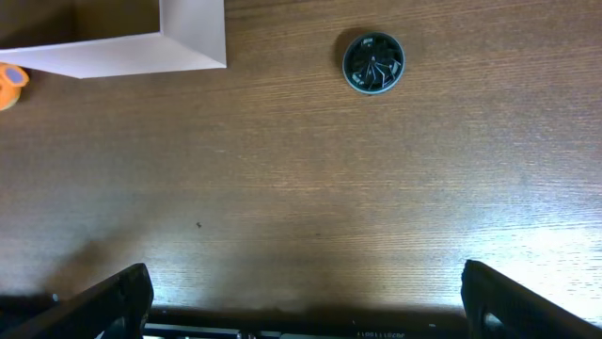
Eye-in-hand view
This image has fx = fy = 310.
the orange toy offset from gripper (L/R) = 33.3 centimetres to the left.
required vertical end effector shift to the orange toy, wrist frame = 1.2 centimetres up.
